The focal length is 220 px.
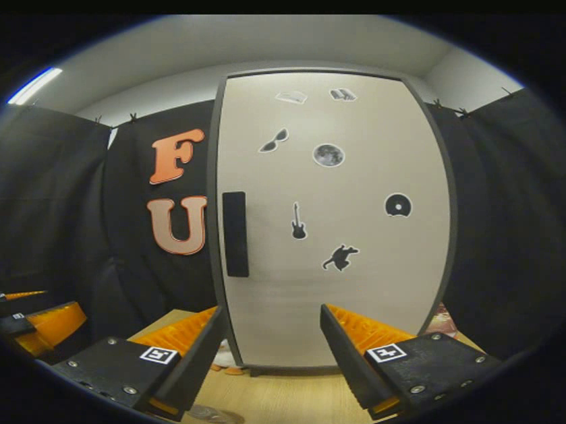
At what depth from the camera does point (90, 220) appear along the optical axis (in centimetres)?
85.8

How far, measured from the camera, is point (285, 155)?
245 mm

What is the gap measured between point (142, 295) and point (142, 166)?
0.799 meters

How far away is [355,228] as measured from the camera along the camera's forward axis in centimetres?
23.2

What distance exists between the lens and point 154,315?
924 millimetres

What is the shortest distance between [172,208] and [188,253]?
0.242 m

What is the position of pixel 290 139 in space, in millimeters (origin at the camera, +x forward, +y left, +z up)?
(247, -10, 99)

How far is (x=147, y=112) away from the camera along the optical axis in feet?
3.459

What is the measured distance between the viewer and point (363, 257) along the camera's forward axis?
0.230 m

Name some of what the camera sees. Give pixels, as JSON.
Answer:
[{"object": "table", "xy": [283, 400]}]

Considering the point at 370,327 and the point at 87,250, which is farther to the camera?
the point at 87,250

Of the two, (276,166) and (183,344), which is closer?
(183,344)

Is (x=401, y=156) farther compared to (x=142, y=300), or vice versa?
(x=142, y=300)

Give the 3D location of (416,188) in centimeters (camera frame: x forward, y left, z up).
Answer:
(22.8, -16.6, 3.6)

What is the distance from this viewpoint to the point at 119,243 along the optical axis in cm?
92.2

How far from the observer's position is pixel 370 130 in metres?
0.239

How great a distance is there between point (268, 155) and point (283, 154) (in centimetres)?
1.8

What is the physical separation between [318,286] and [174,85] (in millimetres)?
1627
